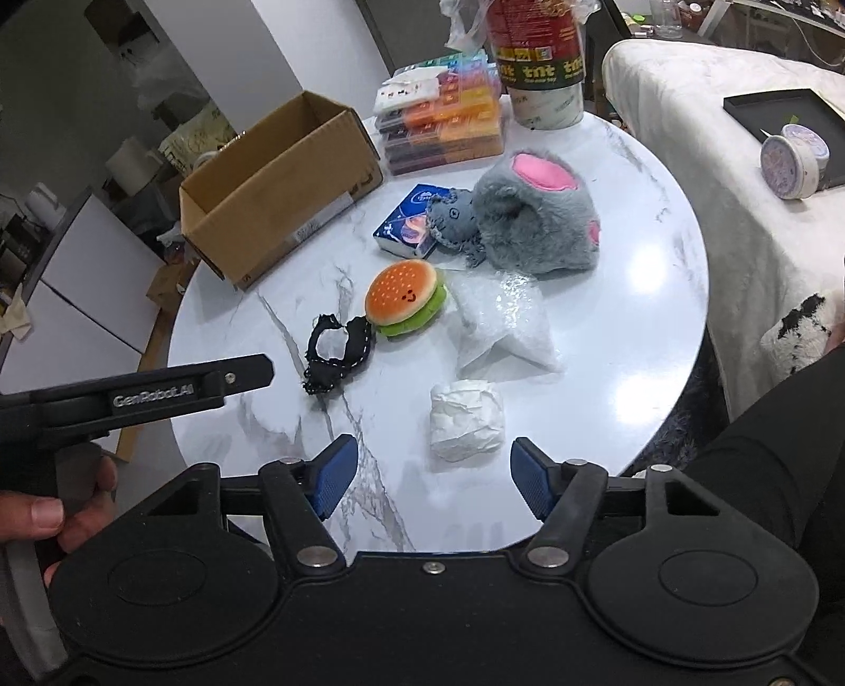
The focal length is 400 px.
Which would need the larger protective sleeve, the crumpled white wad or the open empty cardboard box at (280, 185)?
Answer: the open empty cardboard box
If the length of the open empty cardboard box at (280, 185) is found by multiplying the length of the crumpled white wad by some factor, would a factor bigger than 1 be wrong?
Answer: no
